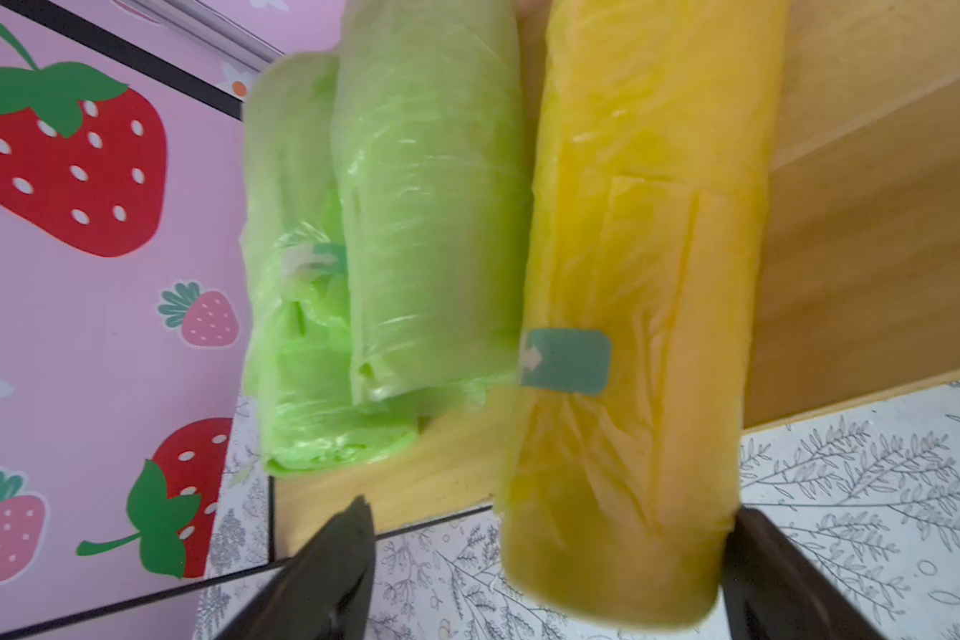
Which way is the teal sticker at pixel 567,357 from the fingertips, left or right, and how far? Roughly 4mm right.
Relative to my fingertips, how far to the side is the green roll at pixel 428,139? 31mm left to line up with the green roll at pixel 428,139.
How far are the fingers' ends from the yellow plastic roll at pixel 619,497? I'd put it at 20mm.
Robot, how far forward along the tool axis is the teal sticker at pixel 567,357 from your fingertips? About 16mm.
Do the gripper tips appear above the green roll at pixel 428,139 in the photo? No.
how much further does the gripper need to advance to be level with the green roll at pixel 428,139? The green roll at pixel 428,139 is 67mm ahead.
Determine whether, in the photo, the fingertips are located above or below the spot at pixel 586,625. The fingertips appear above the spot at pixel 586,625 in the photo.
